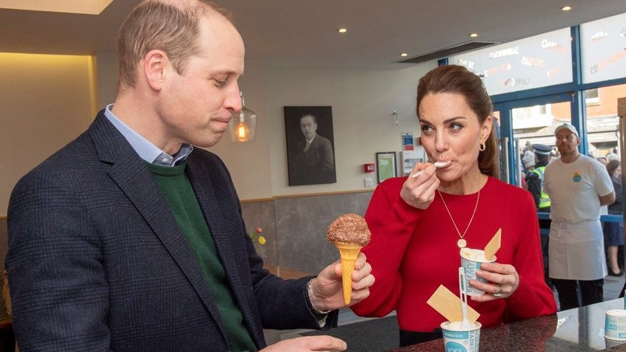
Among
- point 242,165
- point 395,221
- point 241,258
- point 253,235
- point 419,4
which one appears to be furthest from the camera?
point 242,165

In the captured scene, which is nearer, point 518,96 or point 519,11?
point 519,11

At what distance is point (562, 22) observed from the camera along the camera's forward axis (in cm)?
646

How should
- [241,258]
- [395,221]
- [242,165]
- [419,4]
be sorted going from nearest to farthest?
[241,258] < [395,221] < [419,4] < [242,165]

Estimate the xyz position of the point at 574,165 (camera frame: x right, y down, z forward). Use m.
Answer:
(2.53, -0.10, 5.64)

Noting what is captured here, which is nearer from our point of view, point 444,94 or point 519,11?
point 444,94

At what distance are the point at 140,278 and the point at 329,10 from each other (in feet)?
14.2

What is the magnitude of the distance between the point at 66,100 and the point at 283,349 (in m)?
6.45

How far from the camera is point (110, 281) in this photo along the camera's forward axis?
48.1 inches

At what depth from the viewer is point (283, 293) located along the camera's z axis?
5.48 ft

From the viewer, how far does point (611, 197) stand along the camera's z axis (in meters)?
5.46

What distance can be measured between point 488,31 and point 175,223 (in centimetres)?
598

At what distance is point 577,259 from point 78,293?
17.1 ft

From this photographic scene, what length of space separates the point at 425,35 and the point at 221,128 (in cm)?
555

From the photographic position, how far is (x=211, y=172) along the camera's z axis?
65.6 inches

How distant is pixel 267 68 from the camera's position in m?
7.93

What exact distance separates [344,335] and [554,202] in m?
2.50

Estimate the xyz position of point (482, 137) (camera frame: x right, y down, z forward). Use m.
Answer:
(0.61, -0.14, 2.10)

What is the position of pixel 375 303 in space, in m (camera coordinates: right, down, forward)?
(0.21, 0.42, 1.95)

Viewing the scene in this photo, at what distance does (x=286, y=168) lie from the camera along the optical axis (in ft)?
26.5

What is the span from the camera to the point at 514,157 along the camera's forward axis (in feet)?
26.5

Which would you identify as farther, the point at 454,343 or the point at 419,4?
the point at 419,4

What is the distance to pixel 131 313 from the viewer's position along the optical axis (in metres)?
1.24
